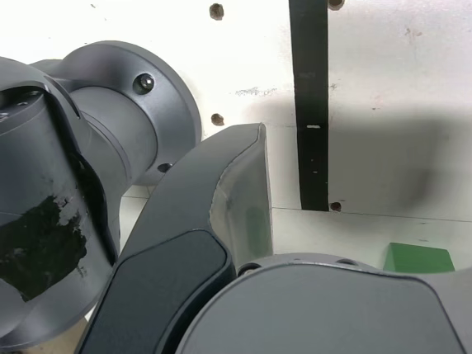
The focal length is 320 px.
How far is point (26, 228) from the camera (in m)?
0.13
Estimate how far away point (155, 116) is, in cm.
19.9
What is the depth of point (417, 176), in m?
0.20
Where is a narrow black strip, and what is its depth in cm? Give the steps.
Pixel: (309, 19)
Endpoints: (295, 96), (328, 95)
Size in pixels = sqrt((328 - 295)**2 + (96 - 95)**2) = 33 px
Physical size ~ 1.9 cm
Depth = focal length * physical size / size in pixels = 320 * 1.9 / 33 = 18.4 cm
